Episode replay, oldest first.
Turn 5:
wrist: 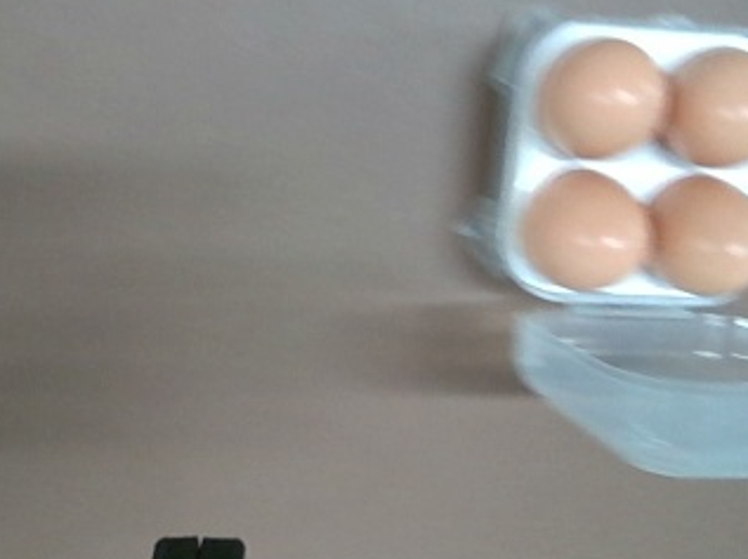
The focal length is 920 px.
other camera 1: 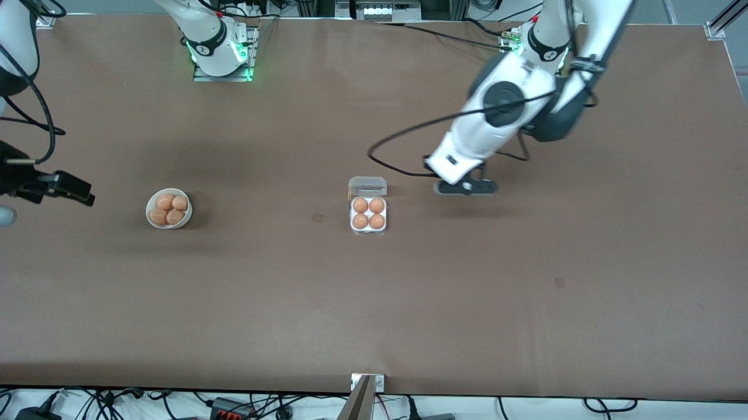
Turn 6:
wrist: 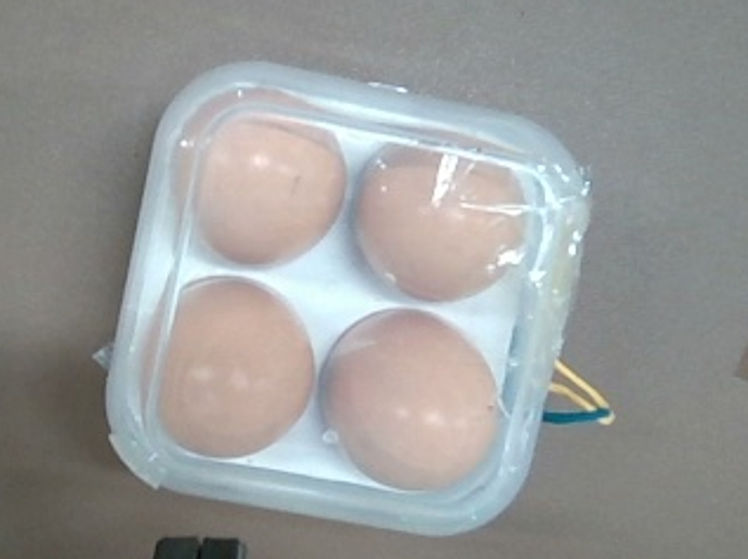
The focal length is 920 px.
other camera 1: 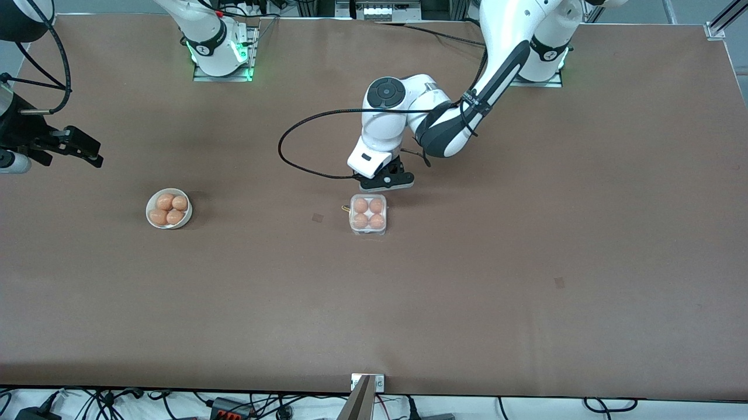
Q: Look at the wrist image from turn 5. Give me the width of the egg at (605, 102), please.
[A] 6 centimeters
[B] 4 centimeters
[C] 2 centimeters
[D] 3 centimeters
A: B
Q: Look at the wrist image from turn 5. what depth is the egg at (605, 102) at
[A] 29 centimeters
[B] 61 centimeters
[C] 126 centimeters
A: A
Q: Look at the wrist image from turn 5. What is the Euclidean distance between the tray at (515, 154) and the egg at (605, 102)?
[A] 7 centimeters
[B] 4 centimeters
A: B
